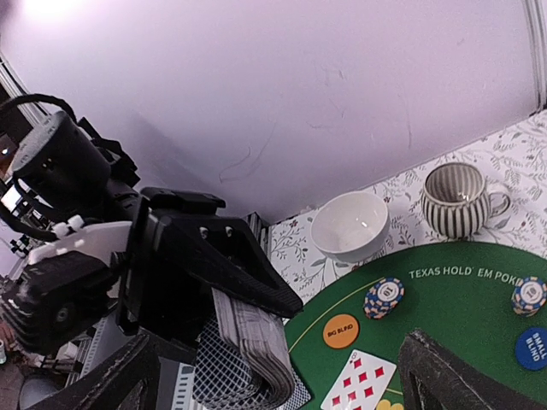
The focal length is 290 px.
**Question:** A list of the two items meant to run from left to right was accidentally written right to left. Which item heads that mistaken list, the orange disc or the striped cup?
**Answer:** The striped cup.

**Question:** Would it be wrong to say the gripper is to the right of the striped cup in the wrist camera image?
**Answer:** Yes.

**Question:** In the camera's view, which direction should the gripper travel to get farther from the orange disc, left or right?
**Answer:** Left.

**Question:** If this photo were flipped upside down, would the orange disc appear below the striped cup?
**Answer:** No.

